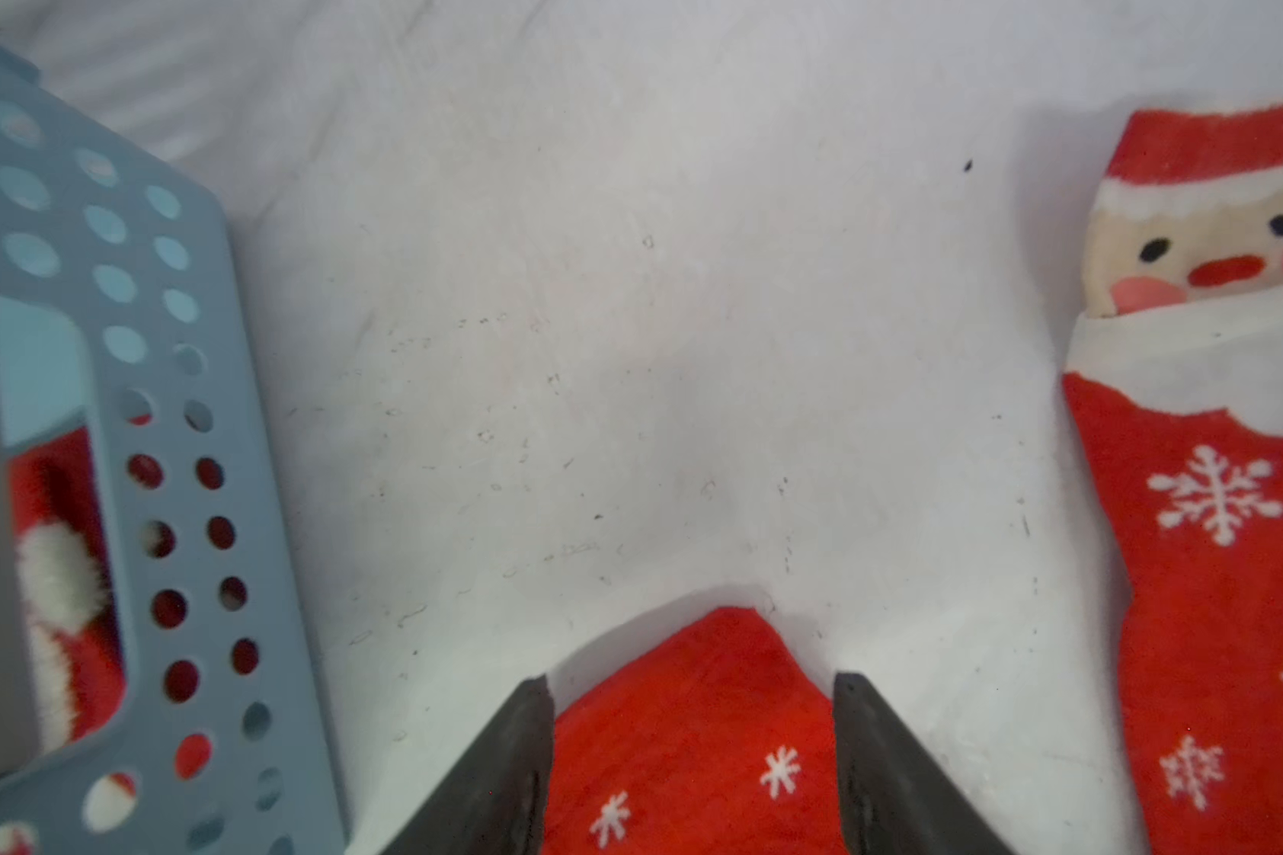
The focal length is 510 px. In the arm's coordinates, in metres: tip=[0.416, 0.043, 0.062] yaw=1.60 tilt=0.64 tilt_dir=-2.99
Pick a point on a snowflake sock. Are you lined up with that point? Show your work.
Snowflake sock: pixel (1247, 392)
Spot straight below the gripper: (703, 647)
Error right in the picture ≈ 0.143 m
Error up in the picture ≈ 0.063 m
Picture right, in the arm's axes = (cos(yaw), sin(yaw)) = (cos(1.60), sin(1.60)) = (-0.029, 1.000)
Picture up, in the arm's axes = (-sin(yaw), cos(yaw)) = (-1.000, -0.029)
Move = error right × picture right + error up × picture up = 0.143 × (-0.029, 1.000) + 0.063 × (-1.000, -0.029) = (-0.067, 0.141) m
New position = tip + move = (0.416, 0.043) + (-0.067, 0.141) = (0.349, 0.184) m
Length of the move = √((-0.067)² + 0.141²) = 0.156 m
Lined up (within 0.02 m)? 0.156 ≥ 0.02, so no
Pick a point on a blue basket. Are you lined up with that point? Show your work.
Blue basket: pixel (94, 237)
Spot straight below the gripper: (703, 647)
Error right in the picture ≈ -0.137 m
Error up in the picture ≈ 0.090 m
Picture right, in the arm's axes = (cos(yaw), sin(yaw)) = (cos(1.60), sin(1.60)) = (-0.029, 1.000)
Picture up, in the arm's axes = (-sin(yaw), cos(yaw)) = (-1.000, -0.029)
Move = error right × picture right + error up × picture up = -0.137 × (-0.029, 1.000) + 0.090 × (-1.000, -0.029) = (-0.086, -0.140) m
New position = tip + move = (0.416, 0.043) + (-0.086, -0.140) = (0.330, -0.097) m
Length of the move = √((-0.086)² + (-0.140)²) = 0.164 m
Lined up (within 0.02 m)? 0.164 ≥ 0.02, so no
